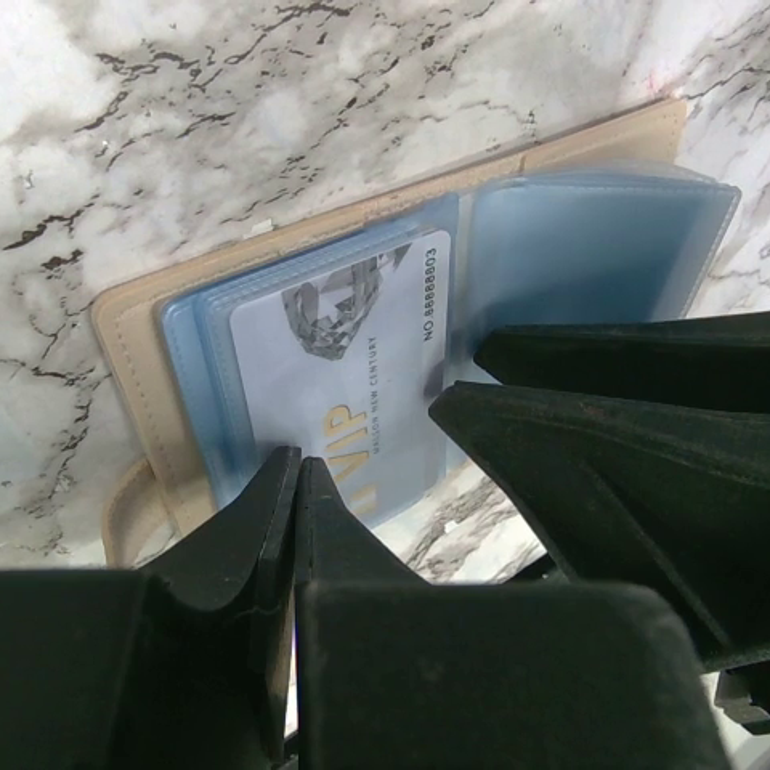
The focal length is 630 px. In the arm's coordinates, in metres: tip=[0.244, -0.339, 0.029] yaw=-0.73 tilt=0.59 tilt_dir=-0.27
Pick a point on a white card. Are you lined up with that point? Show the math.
White card: at (340, 352)
Spot straight below the gripper: (267, 438)
Error right in the image ≈ 0.015 m
Error up in the image ≈ 0.027 m
Image right, in the arm's axes = (cos(yaw), sin(yaw)) = (cos(-0.73), sin(-0.73)) = (0.745, -0.667)
Image up, in the arm's axes = (-sin(yaw), cos(yaw)) = (0.667, 0.745)
Move = error right · image right + error up · image up = 0.015 · (0.745, -0.667) + 0.027 · (0.667, 0.745) = (0.029, 0.010) m
Goal = tip + move = (0.244, -0.339) + (0.029, 0.010) = (0.273, -0.329) m
Length of the move = √(0.029² + 0.010²) = 0.031 m
Lined up (within 0.02 m)? 0.031 ≥ 0.02, so no
